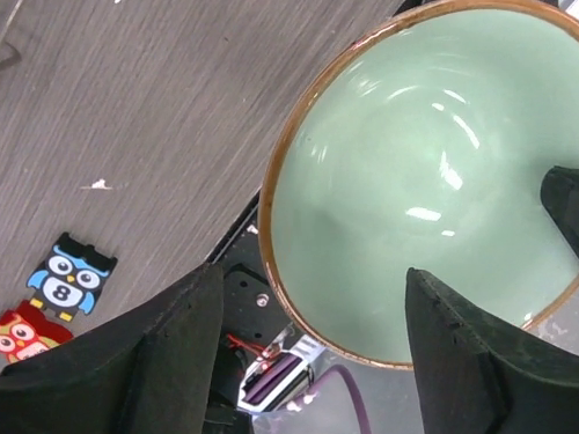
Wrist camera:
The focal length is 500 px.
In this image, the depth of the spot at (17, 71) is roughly 34 cm.
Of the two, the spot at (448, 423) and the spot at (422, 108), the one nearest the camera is the spot at (448, 423).
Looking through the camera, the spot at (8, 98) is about 35 cm away.
